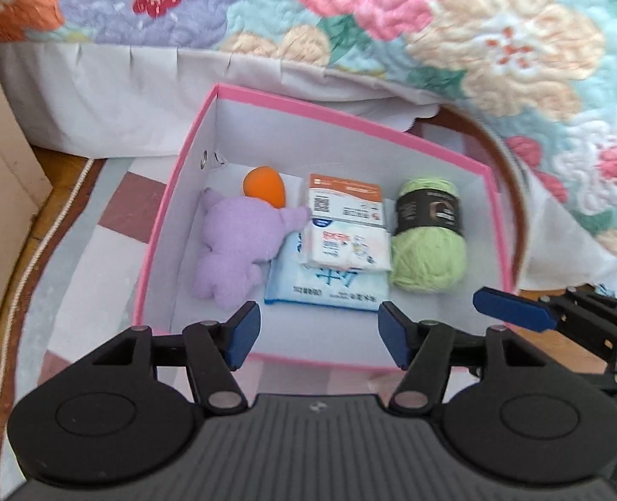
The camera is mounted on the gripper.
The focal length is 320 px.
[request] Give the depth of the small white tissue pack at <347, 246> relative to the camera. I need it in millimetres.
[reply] The camera is 289 mm from the small white tissue pack at <347, 246>.
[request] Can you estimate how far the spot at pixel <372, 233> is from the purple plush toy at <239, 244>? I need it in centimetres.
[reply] ~12.6 cm
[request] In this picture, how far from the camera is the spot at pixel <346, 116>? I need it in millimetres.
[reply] Approximately 253 mm.
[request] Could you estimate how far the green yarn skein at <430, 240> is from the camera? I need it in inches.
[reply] Around 11.0 in.
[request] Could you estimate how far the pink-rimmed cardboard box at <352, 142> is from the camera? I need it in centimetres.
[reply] Looks like 28.1 cm.
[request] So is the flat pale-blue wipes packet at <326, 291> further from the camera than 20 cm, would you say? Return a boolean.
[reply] True
